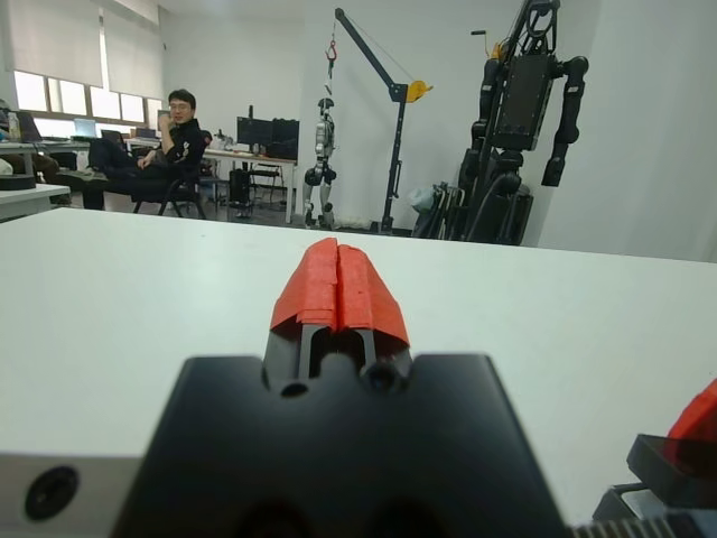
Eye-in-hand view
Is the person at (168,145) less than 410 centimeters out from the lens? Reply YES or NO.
YES.

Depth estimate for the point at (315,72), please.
243 centimeters.

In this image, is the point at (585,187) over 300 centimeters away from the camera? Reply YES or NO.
NO.

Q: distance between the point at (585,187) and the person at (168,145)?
248 centimeters.

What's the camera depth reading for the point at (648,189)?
171 centimeters.

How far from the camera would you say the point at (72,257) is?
38 centimeters.

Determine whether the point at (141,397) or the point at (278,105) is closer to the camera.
The point at (141,397).

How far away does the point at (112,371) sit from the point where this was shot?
22 centimeters.

